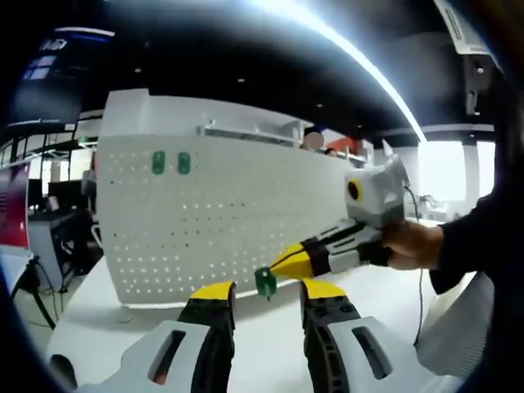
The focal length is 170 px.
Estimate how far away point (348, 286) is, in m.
0.411
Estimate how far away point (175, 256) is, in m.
0.307
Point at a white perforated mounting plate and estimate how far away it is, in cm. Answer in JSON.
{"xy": [221, 220], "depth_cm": 35.1}
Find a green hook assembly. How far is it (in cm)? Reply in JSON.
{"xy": [264, 281], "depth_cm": 18.0}
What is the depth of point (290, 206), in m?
0.435
